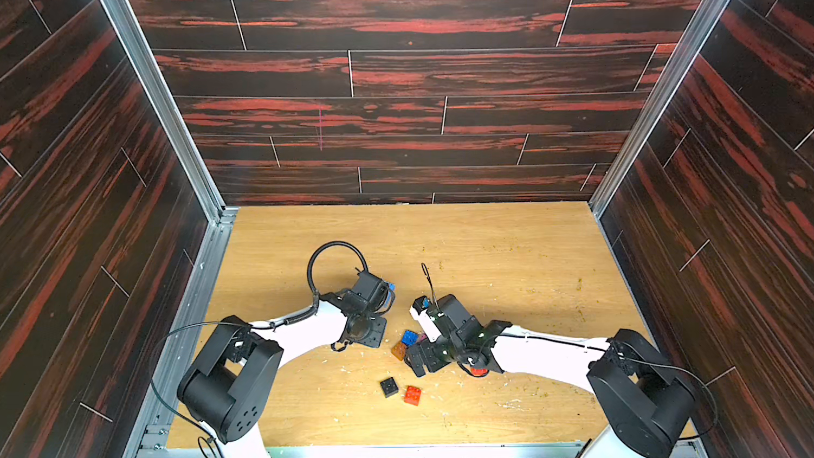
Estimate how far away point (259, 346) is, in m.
0.48
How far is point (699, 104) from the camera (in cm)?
85.1
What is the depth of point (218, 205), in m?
1.23
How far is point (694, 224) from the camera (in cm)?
85.4
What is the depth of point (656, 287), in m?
0.99
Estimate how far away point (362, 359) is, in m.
0.93
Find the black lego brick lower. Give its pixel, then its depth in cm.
(388, 386), 86.8 cm
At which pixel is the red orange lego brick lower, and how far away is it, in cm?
(412, 395), 85.7 cm
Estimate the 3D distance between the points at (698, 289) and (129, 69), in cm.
131.5
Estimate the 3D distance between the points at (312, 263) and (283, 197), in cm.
50.1
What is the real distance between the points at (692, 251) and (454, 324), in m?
0.58
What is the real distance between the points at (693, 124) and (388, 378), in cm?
87.1
